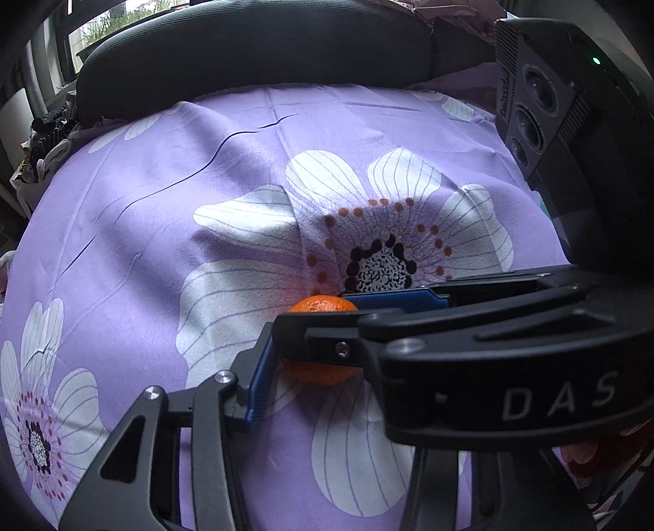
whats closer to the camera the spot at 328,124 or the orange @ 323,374 the orange @ 323,374
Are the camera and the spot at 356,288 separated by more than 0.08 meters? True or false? true
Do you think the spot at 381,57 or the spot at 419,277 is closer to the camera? the spot at 419,277
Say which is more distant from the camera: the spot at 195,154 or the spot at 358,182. the spot at 195,154
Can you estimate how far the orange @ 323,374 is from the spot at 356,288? 0.052 meters
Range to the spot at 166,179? 0.183 meters
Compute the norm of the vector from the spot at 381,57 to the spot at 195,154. 0.402 meters
